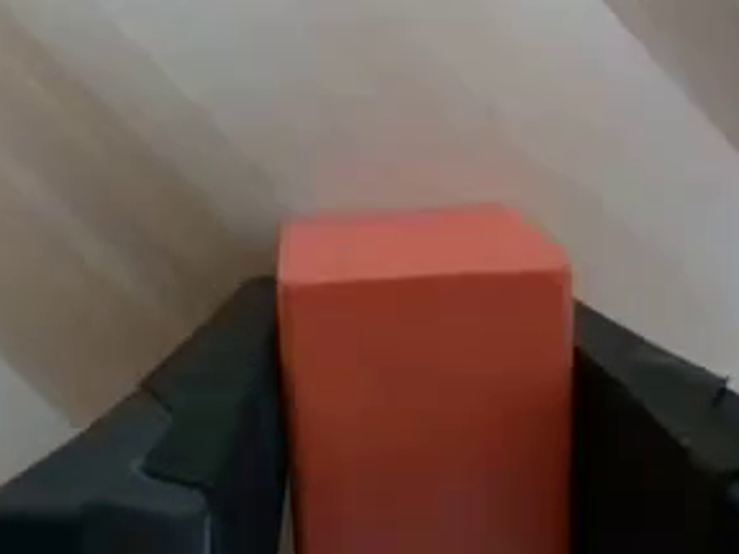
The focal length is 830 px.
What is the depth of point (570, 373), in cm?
8.1
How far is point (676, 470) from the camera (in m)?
0.064
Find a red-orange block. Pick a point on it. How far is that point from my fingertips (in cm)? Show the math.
Where the fingertips would meet: at (409, 318), depth ≈ 10.9 cm
Red-orange block: at (422, 383), depth ≈ 8.0 cm
Forward = object depth − fingertip depth = 8.0 − 10.9 = -2.9 cm
Right of the fingertips ≈ -0.1 cm
Down from the fingertips ≈ 0.2 cm
Distance = √(forward² + right² + down²) = √((-2.9)² + (-0.1)² + 0.2²) = 2.9 cm
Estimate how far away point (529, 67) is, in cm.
10.1
